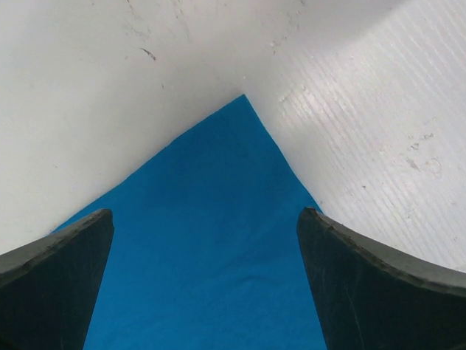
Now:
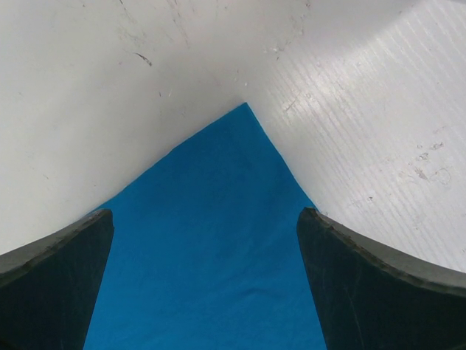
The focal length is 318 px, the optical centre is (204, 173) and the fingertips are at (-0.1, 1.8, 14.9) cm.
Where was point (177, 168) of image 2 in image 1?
[178, 158]
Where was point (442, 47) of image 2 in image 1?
[430, 41]
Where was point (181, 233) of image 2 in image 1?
[182, 220]
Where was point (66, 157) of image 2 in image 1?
[74, 147]
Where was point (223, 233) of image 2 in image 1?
[222, 221]
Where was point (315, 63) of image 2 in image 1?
[310, 57]
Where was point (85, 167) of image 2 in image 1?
[92, 157]
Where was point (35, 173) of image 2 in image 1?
[45, 162]
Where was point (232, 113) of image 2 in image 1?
[231, 104]
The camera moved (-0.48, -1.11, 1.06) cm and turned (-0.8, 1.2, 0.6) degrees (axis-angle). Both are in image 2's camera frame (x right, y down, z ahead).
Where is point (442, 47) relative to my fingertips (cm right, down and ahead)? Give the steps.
Match in image 1: (430, 41)
Lens distortion: small
With the camera's turn undone = (430, 41) rotated by (0.8, -1.2, -0.6) degrees = (420, 35)
Parallax in x = 420 - 442 = -22 px
Pixels from centre = 420 - 204 = 216 px
Depth = (focal length × move right - pixels from centre × move ahead) / parallax = (318 × (-0.48) - 216 × 1.06) / (-22) = (-152.64 - 228.96) / (-22) = -381.6 / (-22) = 17.3 cm
Right of the camera ≈ 13.1 cm
Down from the camera ≈ -7.0 cm
From the fingertips = (right, down, depth) - fingertips = (13.1, -7.0, 17.3) - (-0.1, 1.8, 14.9) = (13.2, -8.8, 2.4) cm
Between the fingers? no
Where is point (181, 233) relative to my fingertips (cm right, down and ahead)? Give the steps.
Match in image 1: (182, 220)
Lens distortion: small
With the camera's turn undone = (182, 220) rotated by (0.8, -1.2, -0.6) degrees = (176, 216)
Parallax in y = 216 - 233 = -17 px
Pixels from centre = 216 - 173 = 43 px
Depth = (focal length × move down - pixels from centre × move ahead) / parallax = (318 × (-1.11) - 43 × 1.06) / (-17) = (-352.98 - 45.58) / (-17) = -398.56 / (-17) = 23.4 cm
Right of the camera = (x - centre x) × depth / focal length = (181 - 204) × 23.4 / 318 = -1.7 cm
Down from the camera = (y - centre y) × depth / focal length = (233 - 173) × 23.4 / 318 = 4.4 cm
From the fingertips = (right, down, depth) - fingertips = (-1.7, 4.4, 23.4) - (-0.1, 1.8, 14.9) = (-1.6, 2.6, 8.5) cm
Between the fingers? no
